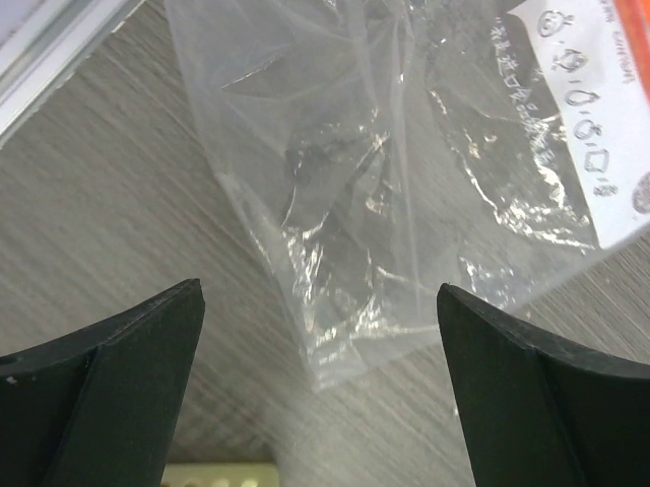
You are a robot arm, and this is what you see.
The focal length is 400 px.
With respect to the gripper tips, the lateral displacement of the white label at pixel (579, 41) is 13 cm right.
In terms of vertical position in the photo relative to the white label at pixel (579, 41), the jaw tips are further down.
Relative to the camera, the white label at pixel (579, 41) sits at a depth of 19 cm.
